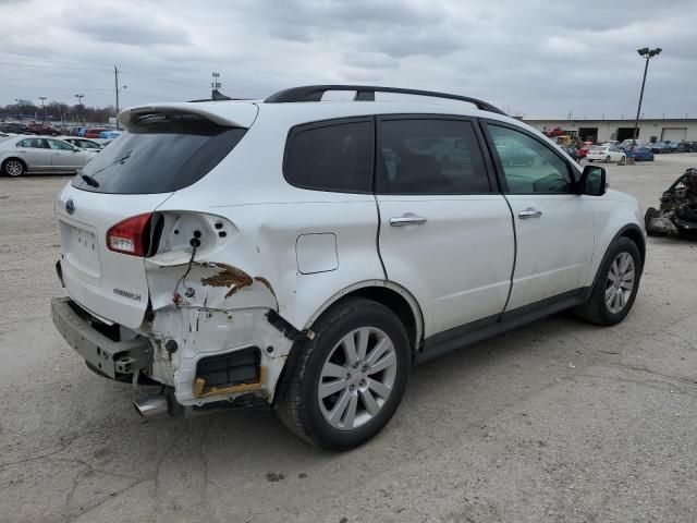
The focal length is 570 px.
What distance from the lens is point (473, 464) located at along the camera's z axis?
117 inches

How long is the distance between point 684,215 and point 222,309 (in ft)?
29.9

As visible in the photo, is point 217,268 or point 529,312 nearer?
point 217,268

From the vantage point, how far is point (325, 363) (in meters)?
2.83

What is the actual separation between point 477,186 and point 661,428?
1.79 meters

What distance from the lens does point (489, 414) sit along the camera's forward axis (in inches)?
138

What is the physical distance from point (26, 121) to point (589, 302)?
78.0 m

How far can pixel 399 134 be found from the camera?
3316 mm

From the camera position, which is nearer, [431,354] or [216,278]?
[216,278]

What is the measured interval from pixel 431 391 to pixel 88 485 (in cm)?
211

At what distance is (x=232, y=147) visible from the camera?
8.75 feet

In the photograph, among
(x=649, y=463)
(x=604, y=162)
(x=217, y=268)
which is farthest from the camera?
(x=604, y=162)

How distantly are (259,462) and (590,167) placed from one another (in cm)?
323

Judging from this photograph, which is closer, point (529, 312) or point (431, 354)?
point (431, 354)

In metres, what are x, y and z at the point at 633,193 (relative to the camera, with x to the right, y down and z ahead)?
(8.87, -2.12, 17.77)

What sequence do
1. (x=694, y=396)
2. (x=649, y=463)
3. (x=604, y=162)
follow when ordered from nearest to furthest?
(x=649, y=463) < (x=694, y=396) < (x=604, y=162)

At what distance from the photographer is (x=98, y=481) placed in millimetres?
2846

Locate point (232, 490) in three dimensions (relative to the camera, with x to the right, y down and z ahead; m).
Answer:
(-0.56, 1.12, 2.78)

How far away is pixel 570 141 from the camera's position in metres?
50.3

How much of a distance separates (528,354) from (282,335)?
2.52m

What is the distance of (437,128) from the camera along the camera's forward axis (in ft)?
11.6

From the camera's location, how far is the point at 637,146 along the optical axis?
2233 inches

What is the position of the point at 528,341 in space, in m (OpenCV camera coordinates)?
(1.50, 0.66, 4.73)
